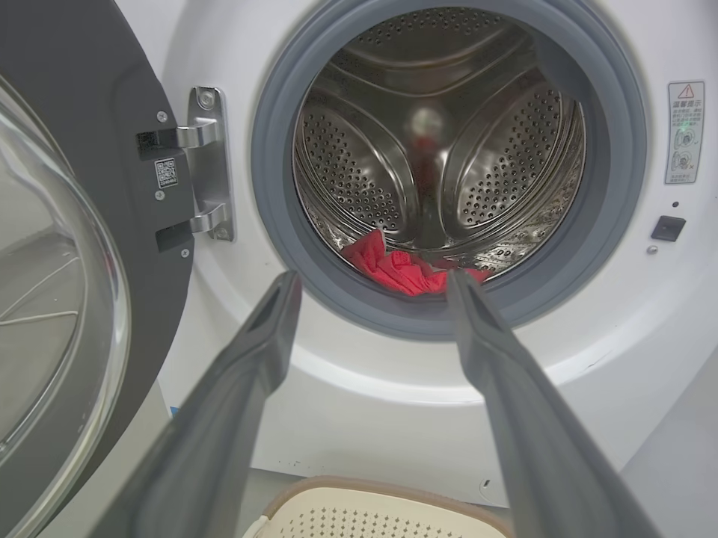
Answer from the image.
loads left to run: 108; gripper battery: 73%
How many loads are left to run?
There are 108 loads left to run.
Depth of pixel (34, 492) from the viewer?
approx. 0.216 m
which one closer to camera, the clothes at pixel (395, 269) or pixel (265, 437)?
the clothes at pixel (395, 269)
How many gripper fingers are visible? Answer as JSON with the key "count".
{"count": 2}
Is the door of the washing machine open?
Yes, the washing machine door is open.
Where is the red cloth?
The red cloth is inside the drum of the washing machine.
